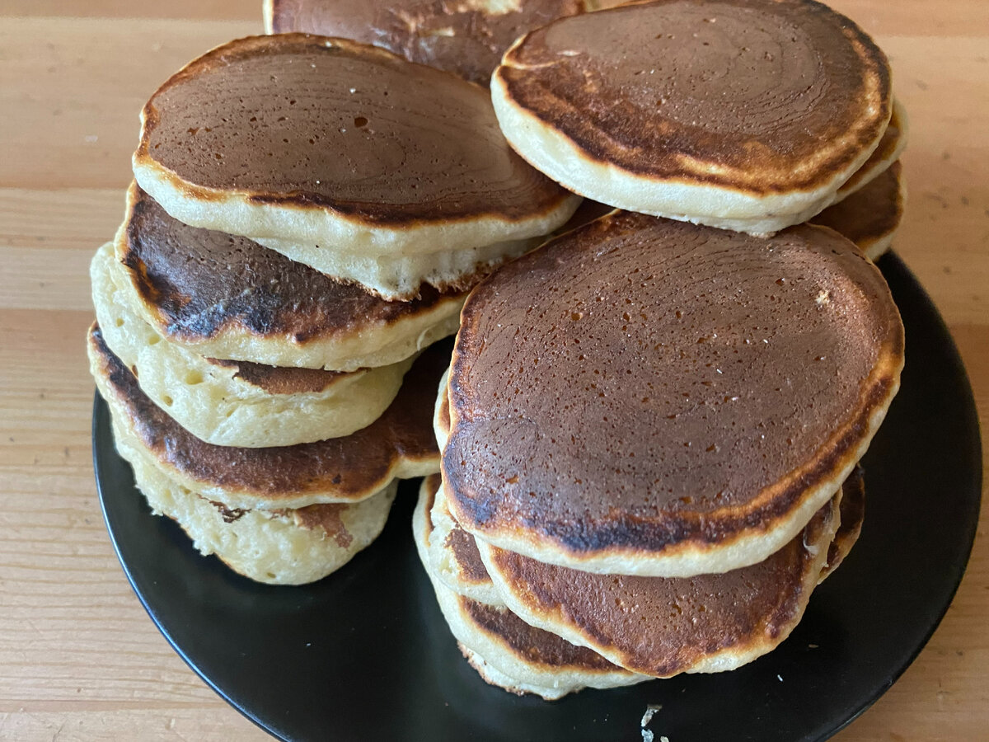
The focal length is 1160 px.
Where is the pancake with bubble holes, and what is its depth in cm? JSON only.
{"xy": [663, 395], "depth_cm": 25.9}
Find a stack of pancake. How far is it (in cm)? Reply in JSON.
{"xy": [298, 291], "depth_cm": 28.2}
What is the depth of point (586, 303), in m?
0.278
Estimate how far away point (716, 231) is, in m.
0.282
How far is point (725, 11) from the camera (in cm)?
30.0
